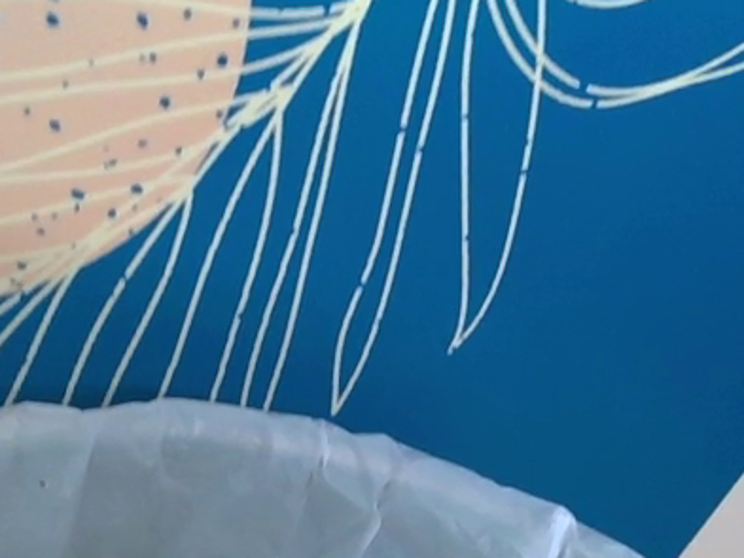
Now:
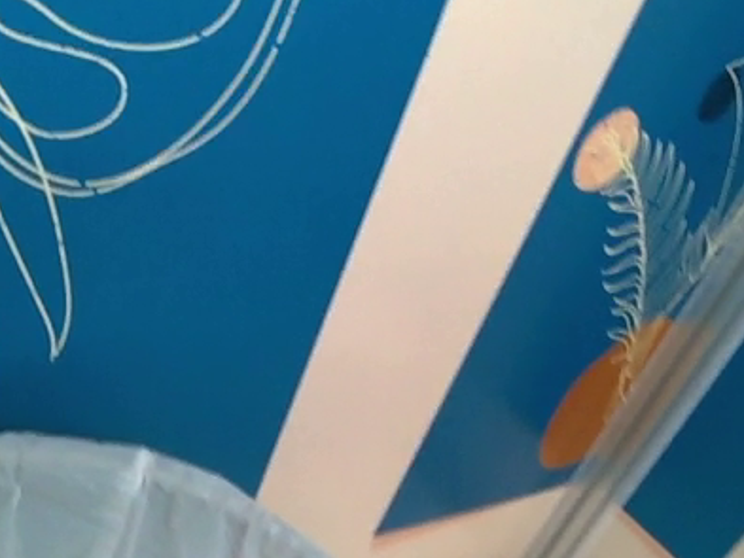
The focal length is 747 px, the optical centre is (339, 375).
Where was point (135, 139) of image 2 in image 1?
[677, 31]
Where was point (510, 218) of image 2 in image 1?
out of view
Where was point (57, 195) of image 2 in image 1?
[546, 95]
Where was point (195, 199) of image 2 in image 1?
[714, 154]
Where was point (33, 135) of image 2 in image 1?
out of view
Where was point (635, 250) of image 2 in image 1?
out of view
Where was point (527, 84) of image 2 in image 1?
out of view
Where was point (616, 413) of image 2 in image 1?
out of view
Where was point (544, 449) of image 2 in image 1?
out of view
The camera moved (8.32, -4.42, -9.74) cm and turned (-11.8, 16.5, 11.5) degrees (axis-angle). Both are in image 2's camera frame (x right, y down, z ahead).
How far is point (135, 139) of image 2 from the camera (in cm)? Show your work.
Match in image 1: (677, 31)
Lens distortion: small
Corrected for the turn = (677, 31) rotated by (11.8, -16.5, -11.5) degrees = (377, -187)
Shift in y = -187 − 139 = -326 px
Pixels from centre = -187 − 375 = -562 px
Depth = (focal length × move down − pixels from centre × move ahead) ÷ shift = (747 × (-4.42) − (-562) × (-9.74)) ÷ (-326) = (-3301.74 − 5473.88) ÷ (-326) = -8775.62 ÷ (-326) = 26.9 cm
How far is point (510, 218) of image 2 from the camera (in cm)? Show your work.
Match in image 1: out of view, so can't triangulate
Depth by eye ≈ 41.4 cm
